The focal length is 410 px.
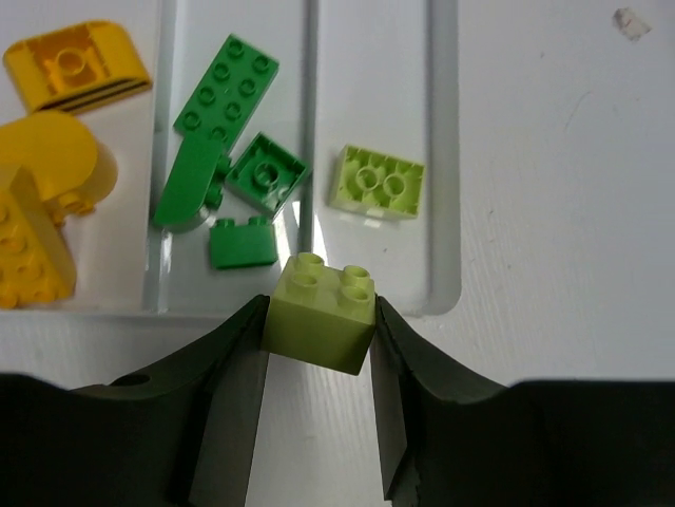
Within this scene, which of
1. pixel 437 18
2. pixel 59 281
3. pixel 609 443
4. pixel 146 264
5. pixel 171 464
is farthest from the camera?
pixel 437 18

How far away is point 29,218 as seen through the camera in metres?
0.170

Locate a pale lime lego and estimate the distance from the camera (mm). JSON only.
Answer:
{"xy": [319, 311], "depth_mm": 118}

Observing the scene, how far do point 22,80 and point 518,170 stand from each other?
11.23 inches

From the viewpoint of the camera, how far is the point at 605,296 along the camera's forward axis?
282 mm

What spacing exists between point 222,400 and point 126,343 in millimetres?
165

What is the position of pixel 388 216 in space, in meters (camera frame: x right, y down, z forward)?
(0.029, -0.025, 0.240)

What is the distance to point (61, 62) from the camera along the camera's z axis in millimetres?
202

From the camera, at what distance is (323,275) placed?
5.30 inches

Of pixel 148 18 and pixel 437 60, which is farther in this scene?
pixel 437 60

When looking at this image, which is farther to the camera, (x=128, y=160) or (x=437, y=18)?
(x=437, y=18)

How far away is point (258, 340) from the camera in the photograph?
121 mm

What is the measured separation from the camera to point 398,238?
0.825ft

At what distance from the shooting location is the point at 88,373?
213mm

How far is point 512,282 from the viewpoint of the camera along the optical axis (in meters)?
0.268

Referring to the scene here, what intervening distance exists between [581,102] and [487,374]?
0.202 metres

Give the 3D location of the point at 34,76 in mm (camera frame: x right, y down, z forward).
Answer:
(-147, -89, 198)

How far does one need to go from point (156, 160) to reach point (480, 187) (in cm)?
19.7
